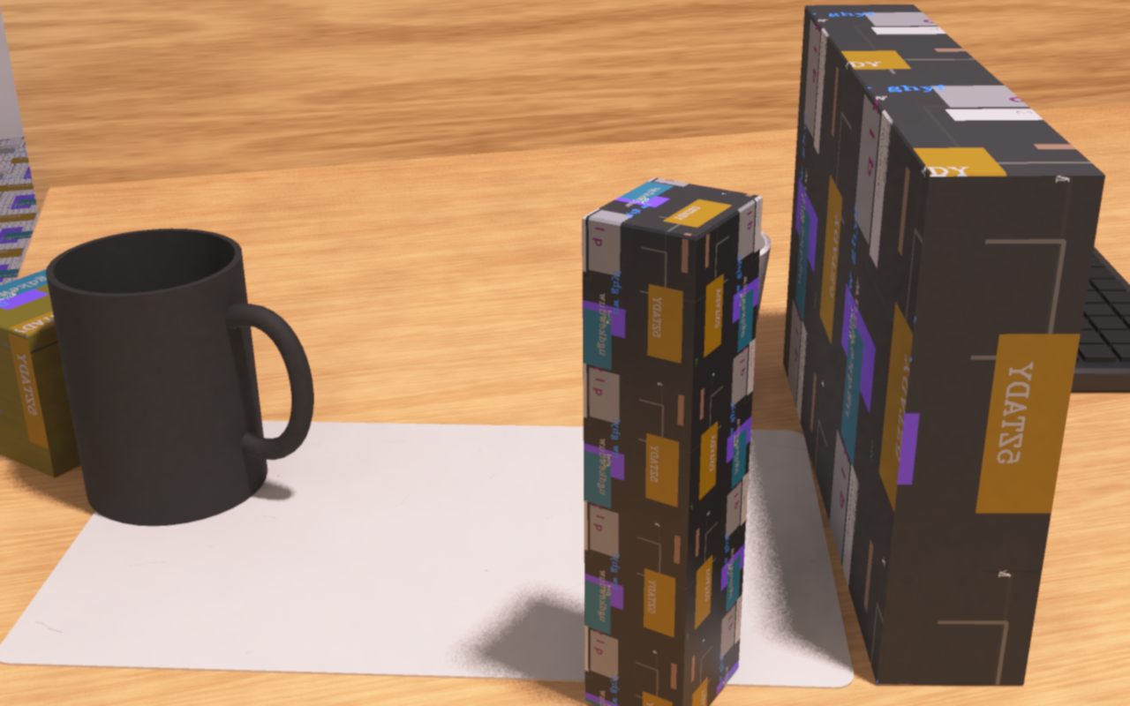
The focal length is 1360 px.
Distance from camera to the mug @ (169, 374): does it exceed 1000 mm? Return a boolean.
False
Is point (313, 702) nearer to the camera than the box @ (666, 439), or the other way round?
The box @ (666, 439).
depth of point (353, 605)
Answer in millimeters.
~552 mm.
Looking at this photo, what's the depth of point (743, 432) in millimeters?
~464 mm.
